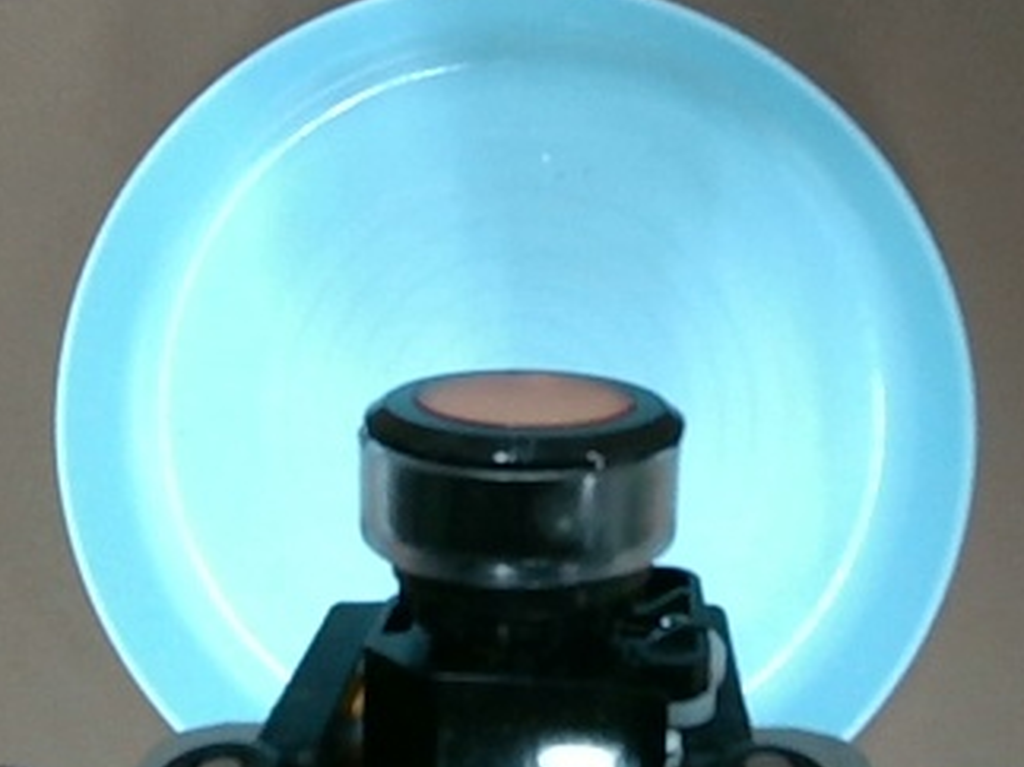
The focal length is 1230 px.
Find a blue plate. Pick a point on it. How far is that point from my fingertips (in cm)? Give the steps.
Where the fingertips would meet: pixel (522, 715), depth: about 16.4 cm
Blue plate: pixel (467, 172), depth: about 25.8 cm
Forward = object depth - fingertip depth = 25.8 - 16.4 = 9.4 cm
Right of the fingertips: about -1.7 cm
Down from the fingertips: about -7.9 cm
Distance = sqrt(forward^2 + right^2 + down^2) = sqrt(9.4^2 + (-1.7)^2 + (-7.9)^2) = 12.4 cm
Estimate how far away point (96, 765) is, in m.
0.272
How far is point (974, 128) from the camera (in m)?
0.264
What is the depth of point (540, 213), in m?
0.260
